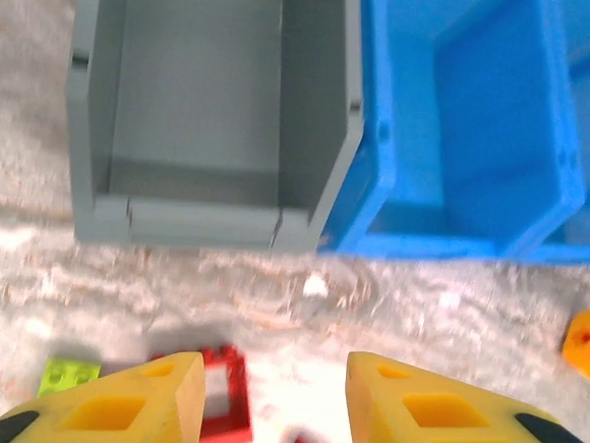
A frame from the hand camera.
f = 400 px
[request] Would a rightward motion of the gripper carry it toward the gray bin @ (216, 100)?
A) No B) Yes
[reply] A
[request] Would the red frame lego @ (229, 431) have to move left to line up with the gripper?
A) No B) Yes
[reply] A
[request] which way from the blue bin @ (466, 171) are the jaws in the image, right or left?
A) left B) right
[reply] A
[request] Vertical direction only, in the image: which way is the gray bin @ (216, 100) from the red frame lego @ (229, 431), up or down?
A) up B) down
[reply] A
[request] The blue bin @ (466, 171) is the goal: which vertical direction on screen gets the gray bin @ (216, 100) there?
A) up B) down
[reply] B
